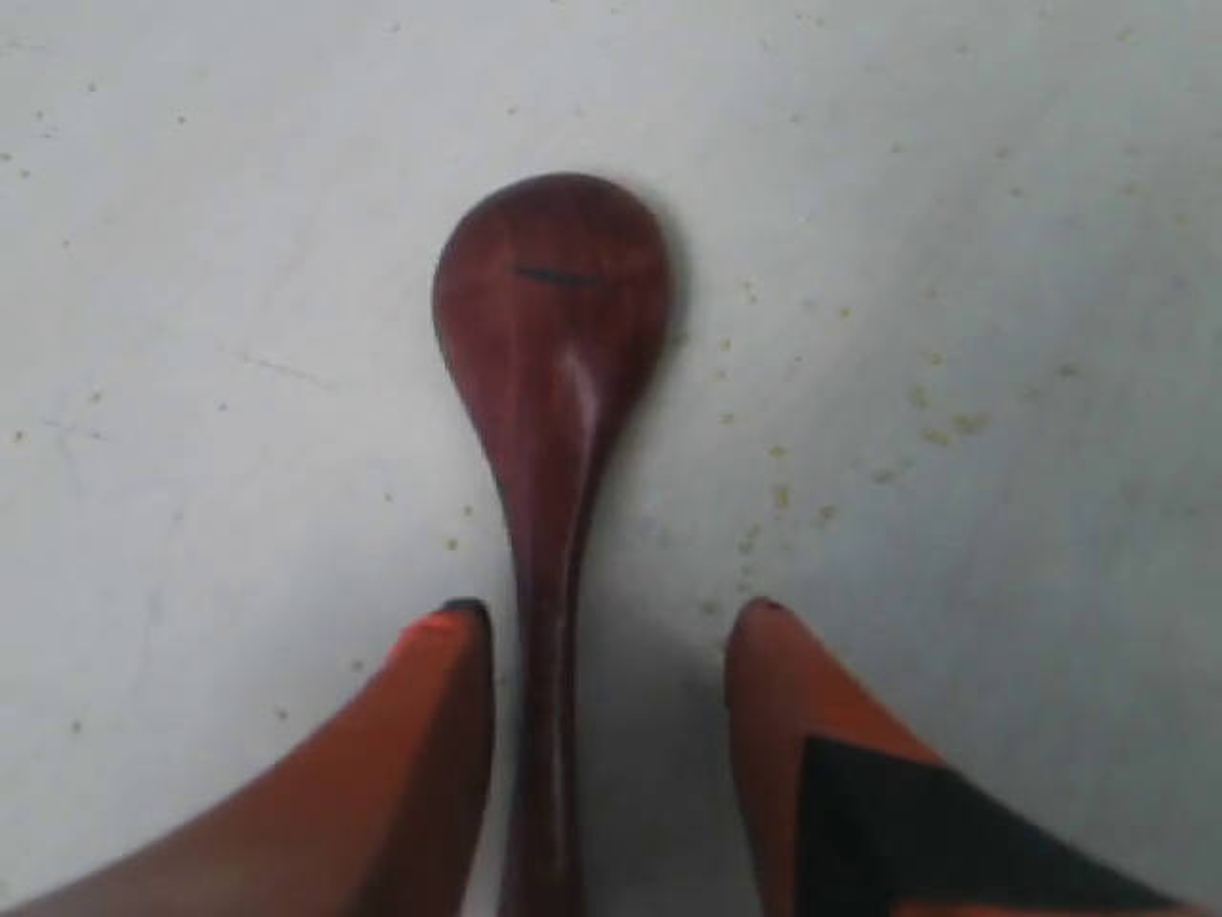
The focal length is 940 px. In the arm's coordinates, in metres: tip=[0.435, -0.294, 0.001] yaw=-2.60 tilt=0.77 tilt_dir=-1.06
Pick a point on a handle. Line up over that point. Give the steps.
Handle: at (548, 631)
Spot straight below the gripper: (617, 682)
Gap right in the picture ≈ -0.009 m
Gap up in the picture ≈ 0.006 m
Picture right, in the arm's axes = (cos(yaw), sin(yaw)) = (cos(-2.60), sin(-2.60)) = (-0.857, -0.516)
Picture up, in the arm's axes = (-sin(yaw), cos(yaw)) = (0.516, -0.857)
Move = gap right * picture right + gap up * picture up = -0.009 * (-0.857, -0.516) + 0.006 * (0.516, -0.857) = (0.011, 0.000) m
New position = tip + move = (0.435, -0.294) + (0.011, 0.000) = (0.446, -0.294) m
Length of the move = sqrt(0.011^2 + 0.000^2) = 0.011 m
Lined up to begin with (within 0.02 m)? 0.011 < 0.02, so yes
